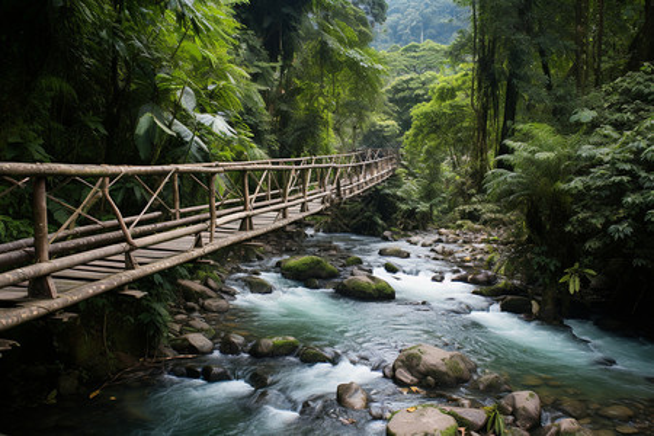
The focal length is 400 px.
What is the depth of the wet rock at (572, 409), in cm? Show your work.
Edges: (557, 402), (587, 414)
Real size ≈ 40.5 cm
Apparent size = sqrt((587 - 557)^2 + (414 - 402)^2) = 32 px
Distance from the camera = focal length * real size / apparent size = 400 * 40.5 / 32 = 506.2 cm
